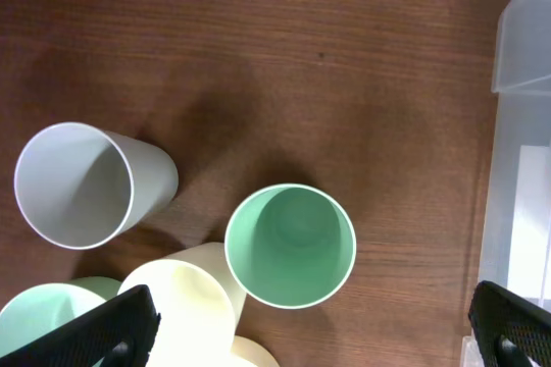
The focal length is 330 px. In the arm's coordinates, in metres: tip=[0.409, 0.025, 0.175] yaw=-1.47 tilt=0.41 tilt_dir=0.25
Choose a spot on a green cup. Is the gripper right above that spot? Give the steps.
Green cup: pixel (290, 232)
Spot straight below the gripper: (329, 214)
Gap right in the picture ≈ -0.033 m
Gap up in the picture ≈ -0.017 m
Picture right, in the arm's axes = (cos(yaw), sin(yaw)) = (cos(-1.47), sin(-1.47)) = (0.101, -0.995)
Picture up, in the arm's axes = (-sin(yaw), cos(yaw)) = (0.995, 0.101)
Move = gap right × picture right + gap up × picture up = -0.033 × (0.101, -0.995) + (-0.017) × (0.995, 0.101) = (-0.020, 0.031) m
Goal = tip + move = (0.409, 0.025) + (-0.020, 0.031) = (0.389, 0.056) m
Distance to move = √((-0.020)² + 0.031²) = 0.037 m
Lined up (within 0.02 m)? 0.037 ≥ 0.02, so no
